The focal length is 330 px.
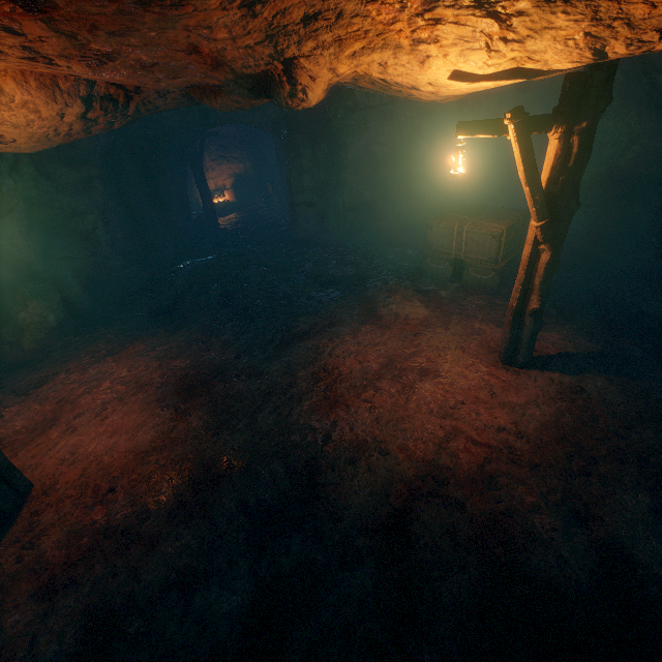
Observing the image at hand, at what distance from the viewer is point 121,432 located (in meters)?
5.98

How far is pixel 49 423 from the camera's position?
6449 mm

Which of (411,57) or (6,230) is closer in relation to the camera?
(411,57)

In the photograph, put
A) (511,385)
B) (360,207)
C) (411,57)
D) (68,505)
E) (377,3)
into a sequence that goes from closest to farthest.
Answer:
(377,3) < (411,57) < (68,505) < (511,385) < (360,207)

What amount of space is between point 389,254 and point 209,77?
26.9 feet

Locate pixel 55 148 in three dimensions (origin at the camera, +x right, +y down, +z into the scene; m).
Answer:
(-7.71, -5.11, 9.26)

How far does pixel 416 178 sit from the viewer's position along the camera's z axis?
41.0 ft

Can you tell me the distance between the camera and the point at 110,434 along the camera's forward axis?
19.6ft

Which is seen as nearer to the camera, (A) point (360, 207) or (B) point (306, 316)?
(B) point (306, 316)

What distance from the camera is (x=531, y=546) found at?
13.0 feet

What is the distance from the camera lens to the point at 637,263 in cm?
870

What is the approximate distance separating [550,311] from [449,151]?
23.1ft

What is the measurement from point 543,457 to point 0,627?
7102 mm

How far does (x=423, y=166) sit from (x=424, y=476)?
1148 cm

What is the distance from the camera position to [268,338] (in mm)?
8047

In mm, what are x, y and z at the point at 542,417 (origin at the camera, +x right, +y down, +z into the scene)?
(3460, 1413, 5414)

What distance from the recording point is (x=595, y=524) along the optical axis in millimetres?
4082

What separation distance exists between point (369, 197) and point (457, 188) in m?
3.19

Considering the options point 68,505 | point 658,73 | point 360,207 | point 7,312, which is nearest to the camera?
point 68,505

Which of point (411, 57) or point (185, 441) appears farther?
point (185, 441)

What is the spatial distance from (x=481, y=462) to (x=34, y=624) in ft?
19.2

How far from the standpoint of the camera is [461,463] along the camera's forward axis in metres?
4.90

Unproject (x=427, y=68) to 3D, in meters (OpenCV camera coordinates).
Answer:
(1.21, -3.28, 4.14)
